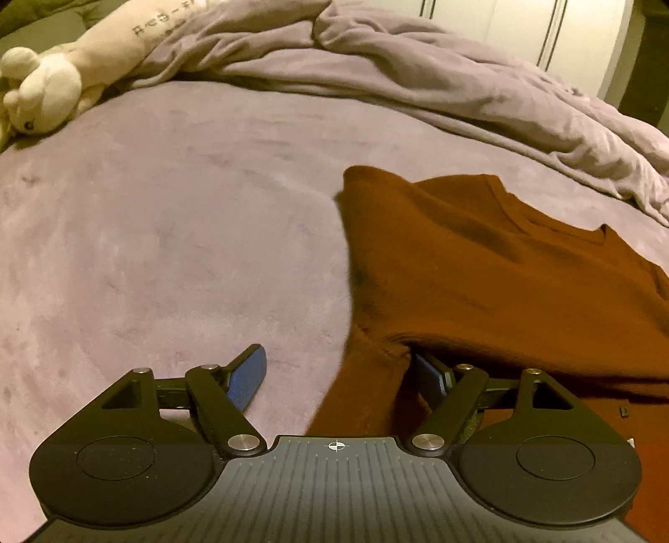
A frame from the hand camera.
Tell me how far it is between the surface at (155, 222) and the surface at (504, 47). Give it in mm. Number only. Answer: 2184
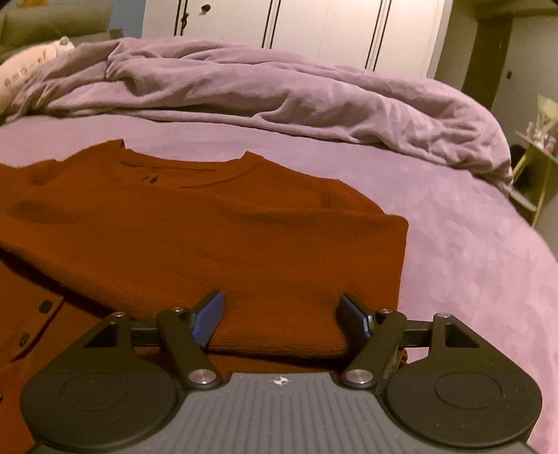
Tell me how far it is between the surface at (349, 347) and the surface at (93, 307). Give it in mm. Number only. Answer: 143
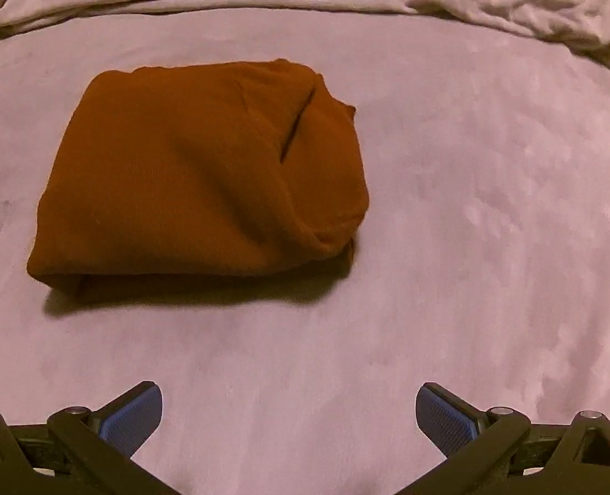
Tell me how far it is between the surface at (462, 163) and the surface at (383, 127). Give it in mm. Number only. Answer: 84
